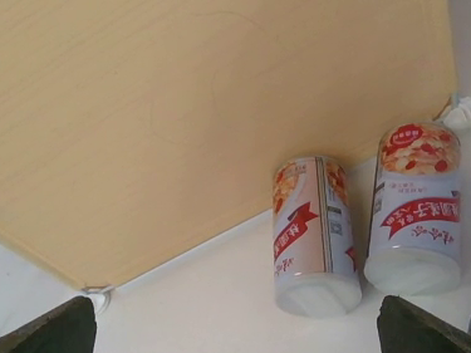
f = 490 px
<question>Is the tall can at x=317, y=283 more than 39 millimeters in width?</question>
<answer>Yep</answer>
<question>I want to know how far the tall can at x=317, y=283 is from the camera. No need to be exact.</question>
<answer>354 millimeters</answer>
<question>Along whichever side is longest, how long is the tall can at x=317, y=283? No need to be exact.</question>
<answer>131 millimeters</answer>
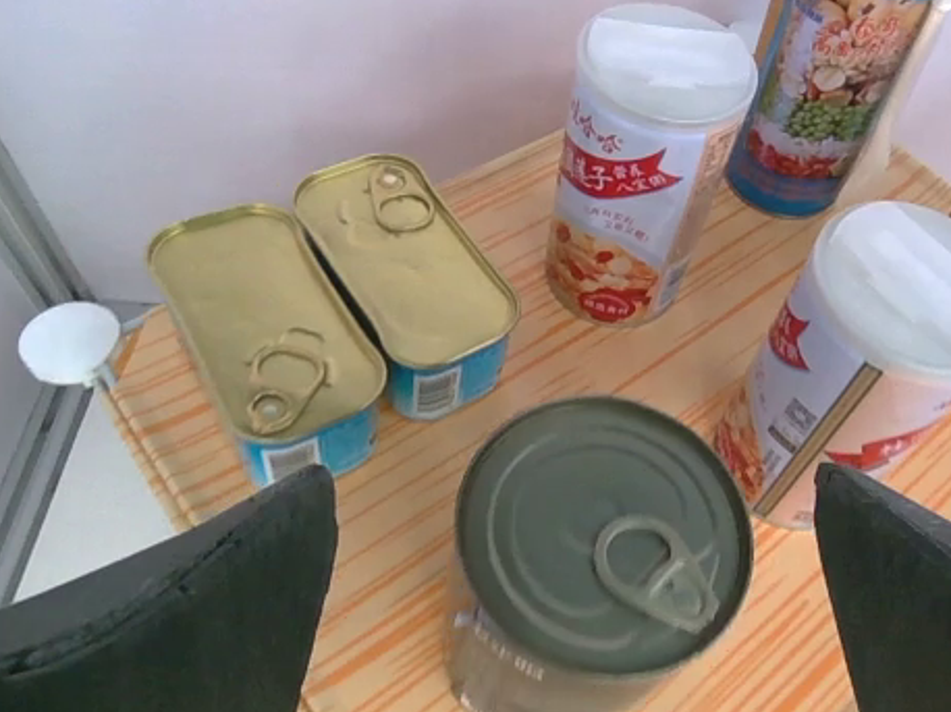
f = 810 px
<question>I want to know how far the short dark can at x=605, y=542 is from the camera. No need to be exact.</question>
<answer>195 millimeters</answer>
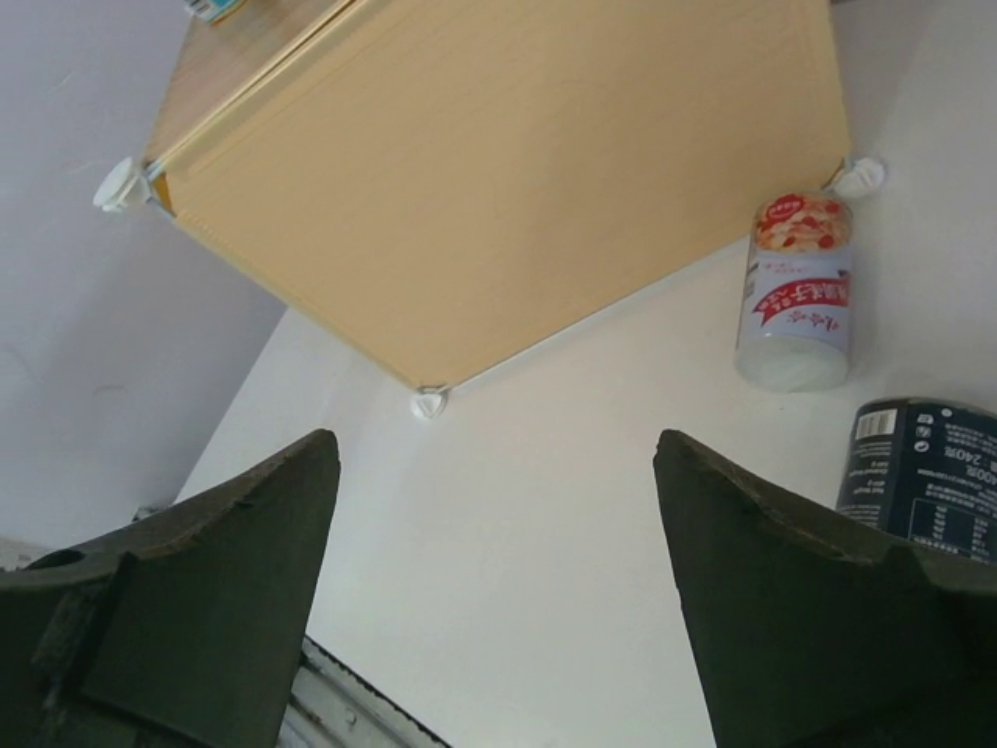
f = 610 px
<question>I want to know how far the tall can at x=798, y=279 is from the camera. No need to be exact.</question>
<answer>375 millimeters</answer>
